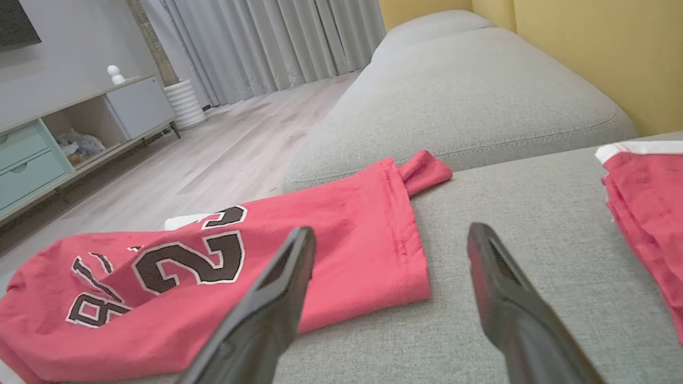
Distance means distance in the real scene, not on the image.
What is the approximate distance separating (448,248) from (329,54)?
11.812 feet

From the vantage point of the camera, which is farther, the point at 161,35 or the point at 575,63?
the point at 161,35

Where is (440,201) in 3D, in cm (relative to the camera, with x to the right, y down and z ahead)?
(8.6, 0.8, 32.1)

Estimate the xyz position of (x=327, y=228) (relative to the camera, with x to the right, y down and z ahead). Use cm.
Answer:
(-1.0, 2.8, 28.8)

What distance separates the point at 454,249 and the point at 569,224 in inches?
3.11

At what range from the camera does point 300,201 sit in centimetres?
33.6

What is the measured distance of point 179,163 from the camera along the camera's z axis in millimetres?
2345

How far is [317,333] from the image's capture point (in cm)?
22.4

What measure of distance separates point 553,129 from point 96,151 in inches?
108.01

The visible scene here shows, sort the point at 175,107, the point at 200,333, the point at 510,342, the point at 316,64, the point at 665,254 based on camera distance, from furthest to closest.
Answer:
the point at 316,64 → the point at 175,107 → the point at 200,333 → the point at 665,254 → the point at 510,342

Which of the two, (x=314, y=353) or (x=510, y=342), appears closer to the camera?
(x=510, y=342)

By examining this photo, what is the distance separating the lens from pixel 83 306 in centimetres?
30.6

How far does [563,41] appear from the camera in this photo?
2.742 ft

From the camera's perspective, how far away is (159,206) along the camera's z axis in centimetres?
178.7

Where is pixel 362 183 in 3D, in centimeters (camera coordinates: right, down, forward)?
(2.0, -0.8, 35.4)

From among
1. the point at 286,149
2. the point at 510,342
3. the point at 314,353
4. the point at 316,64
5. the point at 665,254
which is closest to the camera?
the point at 510,342

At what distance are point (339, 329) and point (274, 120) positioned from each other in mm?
2539

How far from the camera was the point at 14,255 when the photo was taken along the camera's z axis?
70.20 inches

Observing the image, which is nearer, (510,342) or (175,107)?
(510,342)

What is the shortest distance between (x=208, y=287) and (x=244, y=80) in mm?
3870

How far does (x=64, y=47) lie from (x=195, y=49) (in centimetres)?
137.8

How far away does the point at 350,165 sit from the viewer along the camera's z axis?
58.7cm

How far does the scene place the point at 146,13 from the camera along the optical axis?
124.46 inches
